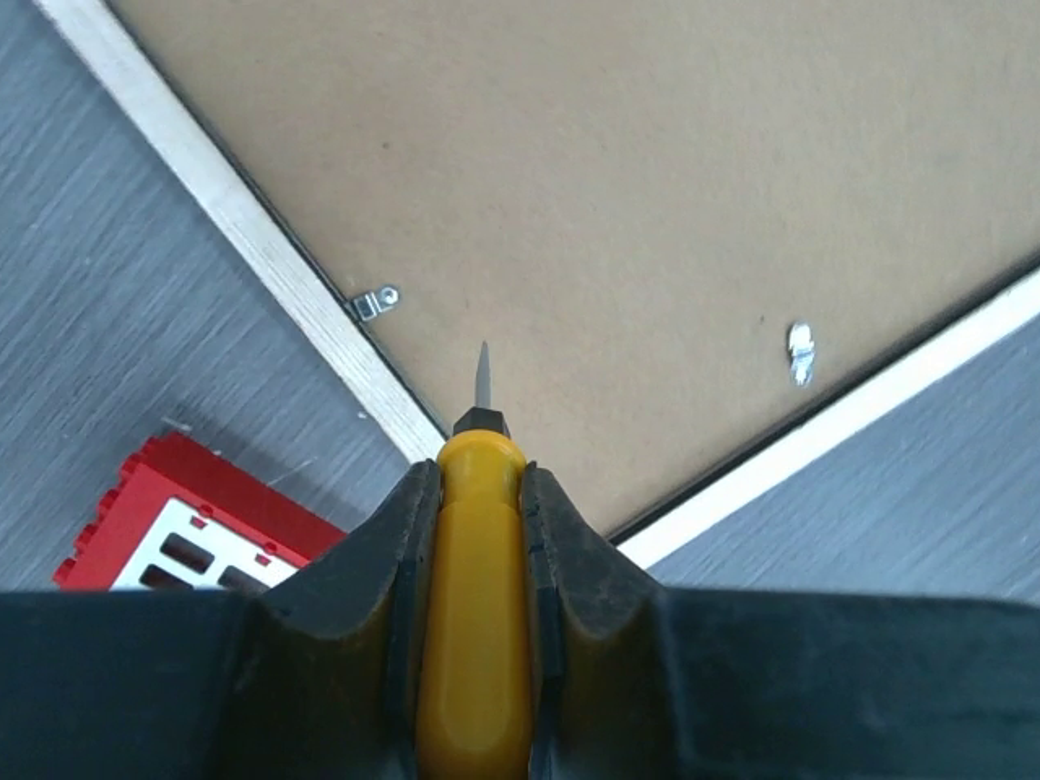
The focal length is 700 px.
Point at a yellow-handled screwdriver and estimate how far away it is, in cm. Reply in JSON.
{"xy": [476, 657], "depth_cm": 9.0}
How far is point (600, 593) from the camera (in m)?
0.079
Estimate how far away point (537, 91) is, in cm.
22.3
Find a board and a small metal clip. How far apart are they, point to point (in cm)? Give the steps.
Board: pixel (634, 179), depth ≈ 23.3 cm
Small metal clip: pixel (801, 337), depth ≈ 25.3 cm
Difference across the image ≈ 8.2 cm
Depth difference = 25.3 - 23.3 = 2.0 cm
Straight-line distance = sqrt(difference across the image^2 + depth difference^2) = sqrt(8.2^2 + 2.0^2) = 8.4 cm
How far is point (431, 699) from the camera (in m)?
0.086
